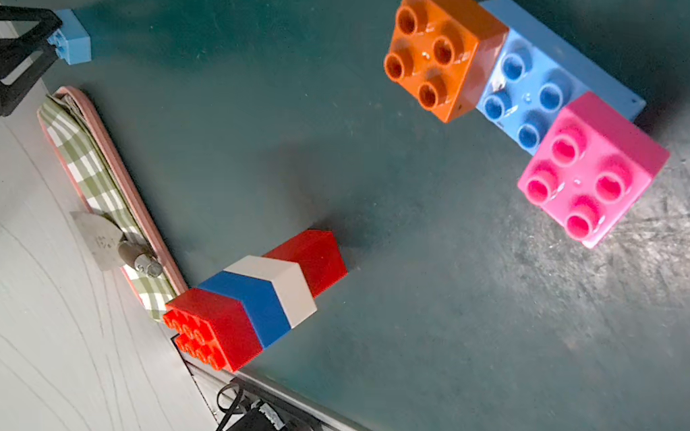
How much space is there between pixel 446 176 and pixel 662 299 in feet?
0.355

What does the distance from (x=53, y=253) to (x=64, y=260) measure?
15 millimetres

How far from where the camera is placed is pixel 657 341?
0.166 m

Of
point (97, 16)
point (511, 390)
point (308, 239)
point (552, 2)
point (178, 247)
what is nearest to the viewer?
point (552, 2)

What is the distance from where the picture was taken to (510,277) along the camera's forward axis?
214mm

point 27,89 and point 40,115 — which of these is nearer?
point 27,89

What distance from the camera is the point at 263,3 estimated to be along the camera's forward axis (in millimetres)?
276

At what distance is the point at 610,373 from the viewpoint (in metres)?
0.189

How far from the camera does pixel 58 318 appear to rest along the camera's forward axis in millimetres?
732

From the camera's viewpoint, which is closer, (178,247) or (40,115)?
(178,247)

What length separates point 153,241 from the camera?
0.599 metres

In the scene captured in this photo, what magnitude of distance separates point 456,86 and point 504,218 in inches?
3.04

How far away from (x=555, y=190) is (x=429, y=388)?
21.1 centimetres

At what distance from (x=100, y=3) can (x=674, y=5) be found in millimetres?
455

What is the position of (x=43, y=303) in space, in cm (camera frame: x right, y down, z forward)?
(-40.3, 11.5, 72.2)

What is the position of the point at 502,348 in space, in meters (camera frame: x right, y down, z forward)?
(0.088, 0.068, 0.237)

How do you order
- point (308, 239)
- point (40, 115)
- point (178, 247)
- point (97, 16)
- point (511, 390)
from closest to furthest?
point (511, 390) < point (308, 239) < point (97, 16) < point (178, 247) < point (40, 115)

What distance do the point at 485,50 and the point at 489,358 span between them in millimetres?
168

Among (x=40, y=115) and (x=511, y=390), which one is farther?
(x=40, y=115)

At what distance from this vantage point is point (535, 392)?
23.1 cm

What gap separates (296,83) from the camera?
0.928 feet

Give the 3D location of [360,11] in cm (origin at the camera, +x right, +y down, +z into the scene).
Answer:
(1.0, -9.1, 22.2)

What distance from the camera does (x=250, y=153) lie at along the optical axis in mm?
356
